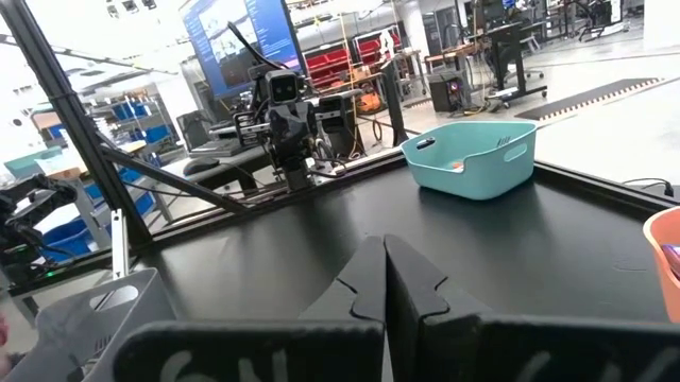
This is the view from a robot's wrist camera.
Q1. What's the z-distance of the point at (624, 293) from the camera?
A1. The camera is separated from the point at (624, 293) by 0.289 metres.

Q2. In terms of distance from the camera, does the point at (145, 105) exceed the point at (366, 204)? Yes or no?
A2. Yes.

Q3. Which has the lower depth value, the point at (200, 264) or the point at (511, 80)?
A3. Between the point at (200, 264) and the point at (511, 80), the lens is nearest to the point at (200, 264).

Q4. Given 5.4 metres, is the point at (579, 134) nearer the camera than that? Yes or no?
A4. Yes.

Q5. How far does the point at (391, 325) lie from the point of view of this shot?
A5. The camera depth at the point at (391, 325) is 0.084 metres.

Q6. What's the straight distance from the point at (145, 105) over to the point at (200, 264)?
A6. The point at (145, 105) and the point at (200, 264) sit about 3.945 metres from each other.

